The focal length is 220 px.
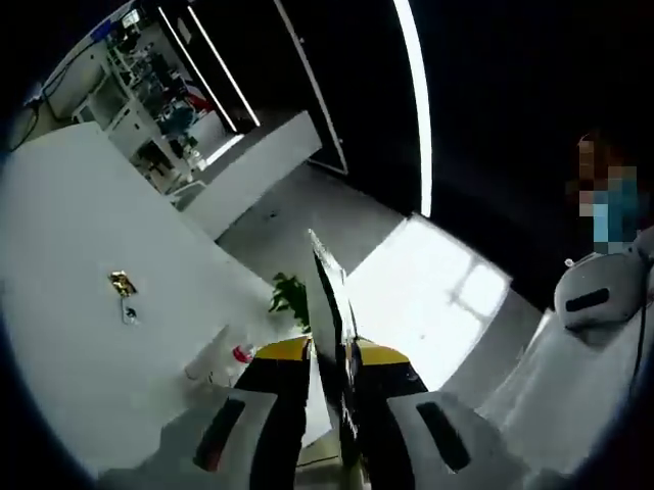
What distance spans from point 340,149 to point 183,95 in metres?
3.65

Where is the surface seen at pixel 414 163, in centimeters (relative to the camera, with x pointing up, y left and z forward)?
(102.4, -105.7, 248.3)

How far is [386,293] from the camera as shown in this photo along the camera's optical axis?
253.0 cm

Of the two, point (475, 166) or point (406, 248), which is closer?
point (475, 166)

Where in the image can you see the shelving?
(153, 92)

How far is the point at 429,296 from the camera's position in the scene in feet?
7.64

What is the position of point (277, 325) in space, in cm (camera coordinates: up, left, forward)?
(-41.7, 27.8, 103.3)

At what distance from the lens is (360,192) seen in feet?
11.24

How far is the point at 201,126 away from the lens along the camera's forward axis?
427.4cm

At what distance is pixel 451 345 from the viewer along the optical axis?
1.94m

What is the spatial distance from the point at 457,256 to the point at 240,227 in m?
3.48

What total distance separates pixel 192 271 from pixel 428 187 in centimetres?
223.1

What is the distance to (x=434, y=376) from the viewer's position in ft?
5.97

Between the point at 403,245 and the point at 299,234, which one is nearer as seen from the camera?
the point at 403,245

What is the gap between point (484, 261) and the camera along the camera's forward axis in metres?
2.26

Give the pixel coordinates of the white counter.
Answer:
(72, 276)

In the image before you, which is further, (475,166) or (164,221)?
(475,166)

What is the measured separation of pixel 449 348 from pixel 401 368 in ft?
8.23

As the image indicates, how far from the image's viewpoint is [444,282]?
2348mm
